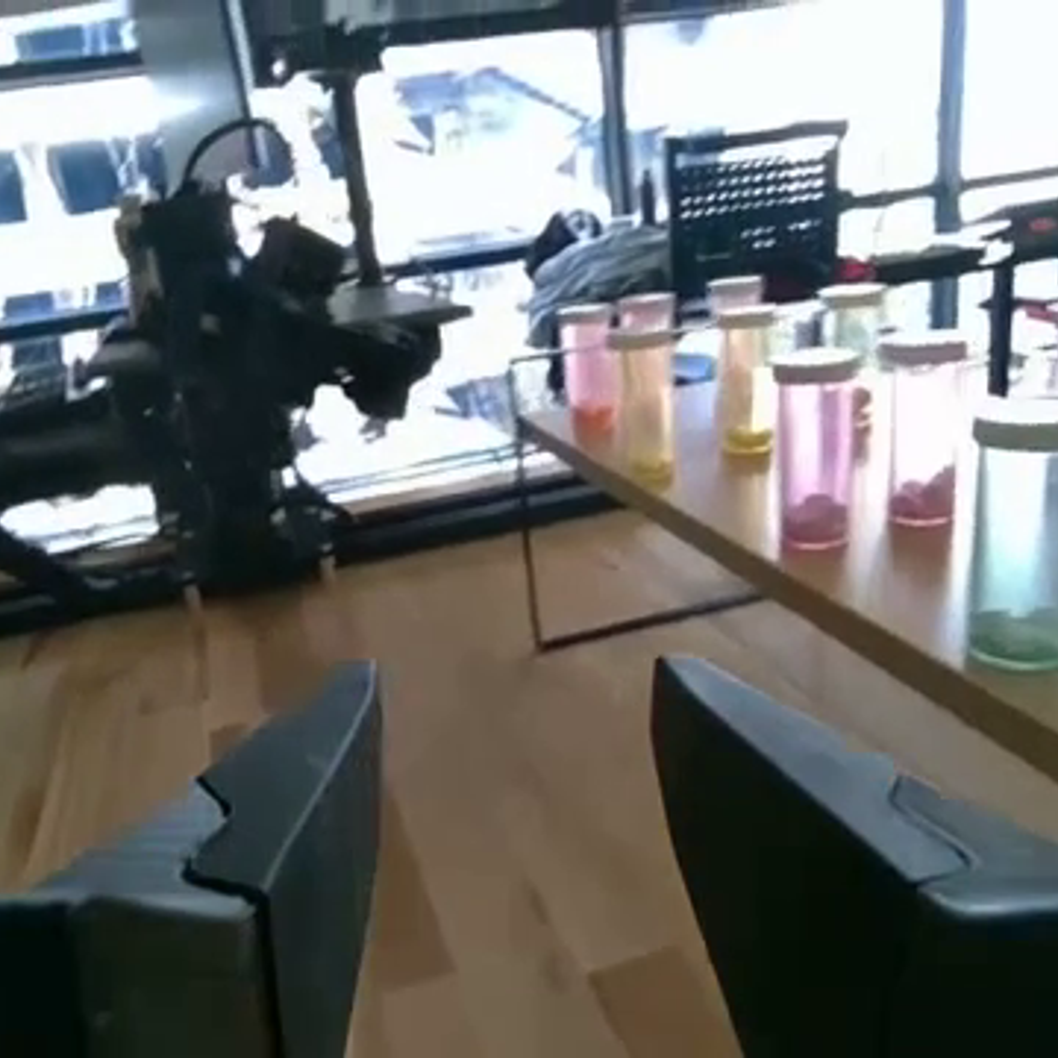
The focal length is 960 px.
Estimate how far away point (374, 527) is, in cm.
82.3
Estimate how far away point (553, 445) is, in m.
0.499
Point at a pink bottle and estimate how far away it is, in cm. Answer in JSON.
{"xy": [818, 371], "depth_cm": 29.2}
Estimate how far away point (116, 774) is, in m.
0.518
